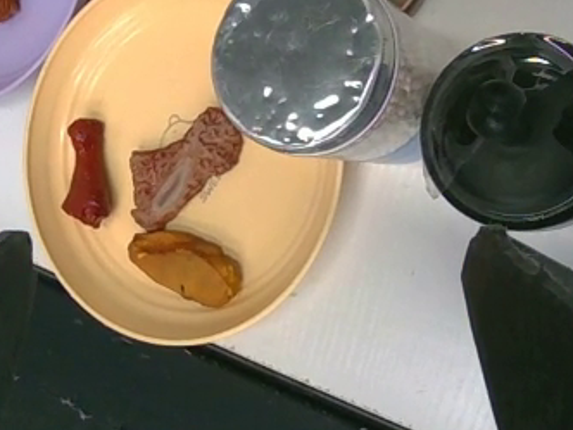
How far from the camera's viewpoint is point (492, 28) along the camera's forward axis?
340 mm

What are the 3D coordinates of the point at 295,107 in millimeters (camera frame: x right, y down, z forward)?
(3, -32, 220)

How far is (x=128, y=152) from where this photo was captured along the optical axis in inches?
16.73

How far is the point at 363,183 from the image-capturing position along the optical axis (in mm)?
371

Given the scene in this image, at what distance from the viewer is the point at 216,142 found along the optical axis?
0.390 meters

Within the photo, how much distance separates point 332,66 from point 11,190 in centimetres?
32.4

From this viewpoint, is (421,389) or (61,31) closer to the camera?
(421,389)

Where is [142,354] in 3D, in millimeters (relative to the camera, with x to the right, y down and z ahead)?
(-84, 80, 434)

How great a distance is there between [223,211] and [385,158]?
14.4 cm

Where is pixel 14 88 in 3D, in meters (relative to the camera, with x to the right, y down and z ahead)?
(-0.163, -0.076, 0.435)

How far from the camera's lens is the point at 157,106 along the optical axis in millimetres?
416

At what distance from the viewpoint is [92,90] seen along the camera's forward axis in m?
0.431

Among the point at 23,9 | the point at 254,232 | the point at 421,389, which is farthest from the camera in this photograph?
the point at 23,9

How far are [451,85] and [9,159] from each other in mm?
333

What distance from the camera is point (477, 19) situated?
0.343 meters

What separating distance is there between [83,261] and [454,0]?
246 mm

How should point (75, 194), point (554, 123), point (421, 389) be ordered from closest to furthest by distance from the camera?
point (554, 123) → point (421, 389) → point (75, 194)

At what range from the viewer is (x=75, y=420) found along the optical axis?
0.456 metres

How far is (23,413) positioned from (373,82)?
364 millimetres

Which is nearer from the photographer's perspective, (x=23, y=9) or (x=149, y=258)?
(x=149, y=258)

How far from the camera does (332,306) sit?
38.0 cm

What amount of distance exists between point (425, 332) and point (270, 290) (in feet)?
0.253

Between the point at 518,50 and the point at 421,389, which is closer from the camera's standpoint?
the point at 518,50
